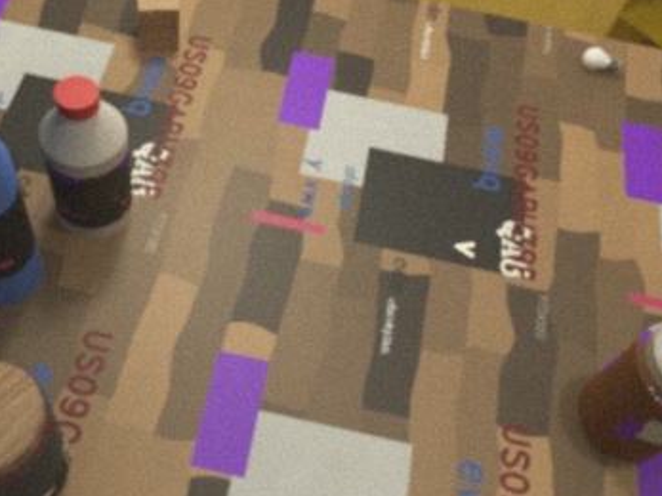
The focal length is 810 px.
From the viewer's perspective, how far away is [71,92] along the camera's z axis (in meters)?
0.538

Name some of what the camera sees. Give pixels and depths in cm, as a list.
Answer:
- block (159, 16): 71.8 cm

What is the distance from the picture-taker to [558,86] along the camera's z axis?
81.0 centimetres

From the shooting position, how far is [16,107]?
0.697 metres

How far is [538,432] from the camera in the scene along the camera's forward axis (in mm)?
620

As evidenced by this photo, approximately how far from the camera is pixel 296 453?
0.581 m

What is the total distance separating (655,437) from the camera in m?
0.569

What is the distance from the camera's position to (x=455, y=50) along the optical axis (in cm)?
81.5

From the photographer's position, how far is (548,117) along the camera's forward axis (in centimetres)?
78.7
